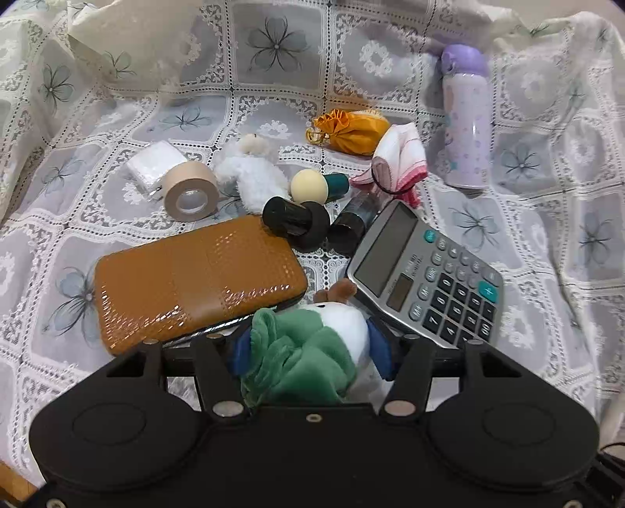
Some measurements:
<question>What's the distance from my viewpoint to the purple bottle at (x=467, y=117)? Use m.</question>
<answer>About 0.289 m</answer>
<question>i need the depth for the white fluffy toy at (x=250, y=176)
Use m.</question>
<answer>About 0.236 m</answer>
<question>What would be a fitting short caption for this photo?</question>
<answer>Gripper above assorted items on patterned cloth</answer>
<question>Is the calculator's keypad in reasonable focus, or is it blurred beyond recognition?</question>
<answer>It is in reasonable focus, with the separate keys easy to make out.</answer>
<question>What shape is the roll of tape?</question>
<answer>A round ring</answer>
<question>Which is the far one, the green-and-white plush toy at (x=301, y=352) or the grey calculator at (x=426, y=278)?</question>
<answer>The grey calculator</answer>
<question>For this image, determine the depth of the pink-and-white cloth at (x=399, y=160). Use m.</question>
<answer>About 0.245 m</answer>
